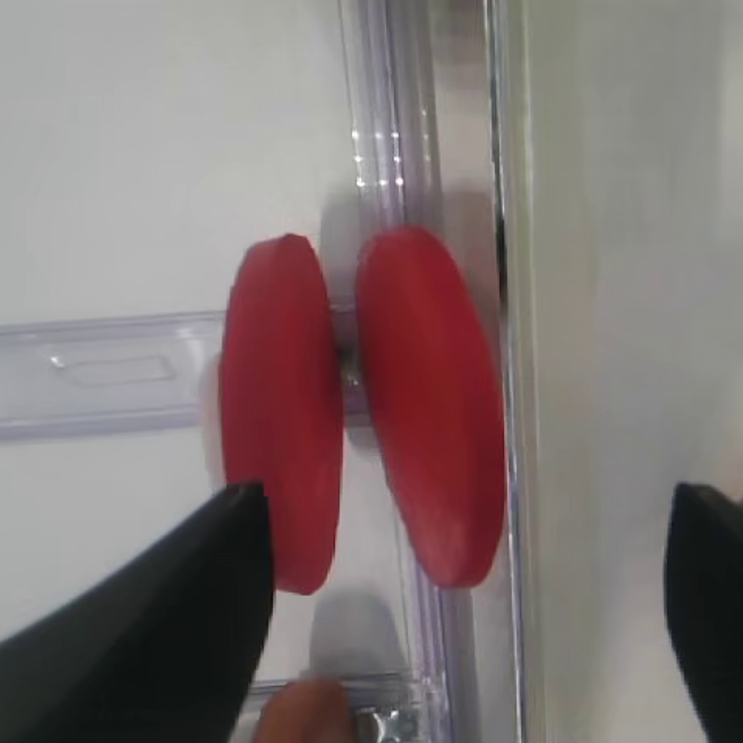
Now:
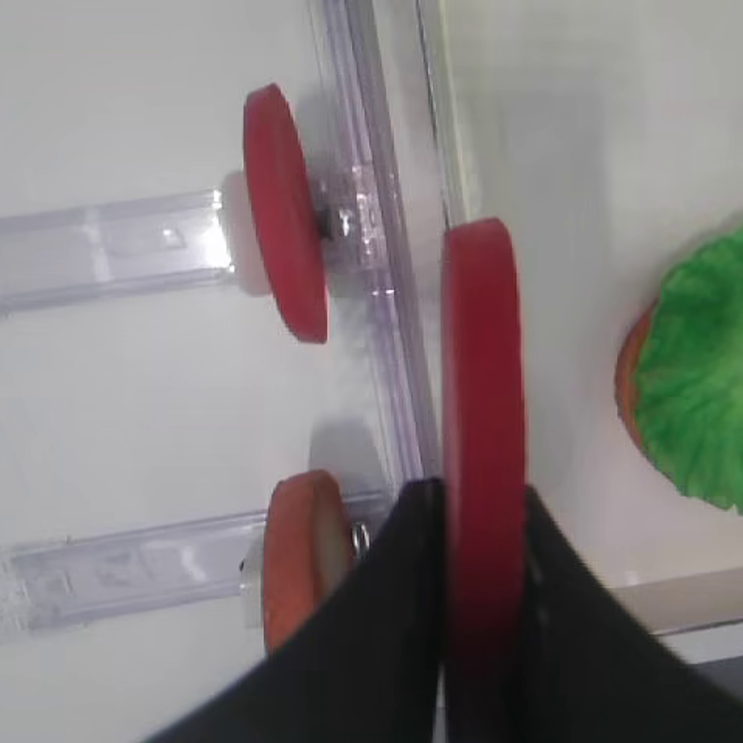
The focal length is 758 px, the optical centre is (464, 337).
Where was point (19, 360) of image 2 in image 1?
out of view
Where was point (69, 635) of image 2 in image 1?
out of view
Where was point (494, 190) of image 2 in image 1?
[572, 332]
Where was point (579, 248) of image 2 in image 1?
[676, 411]
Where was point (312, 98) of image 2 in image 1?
[346, 197]
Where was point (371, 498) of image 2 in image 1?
[384, 684]
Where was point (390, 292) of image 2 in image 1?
hidden
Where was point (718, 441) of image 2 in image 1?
out of view
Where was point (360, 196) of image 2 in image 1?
hidden
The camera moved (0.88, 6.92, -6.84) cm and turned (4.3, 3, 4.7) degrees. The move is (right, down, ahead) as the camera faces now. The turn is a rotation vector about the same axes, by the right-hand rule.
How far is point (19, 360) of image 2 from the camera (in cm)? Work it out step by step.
Match in image 1: out of view, so can't triangulate
Depth by eye ≈ 28.5 cm
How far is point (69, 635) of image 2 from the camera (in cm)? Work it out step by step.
Match in image 1: out of view, so can't triangulate
Depth by eye ≈ 30.9 cm
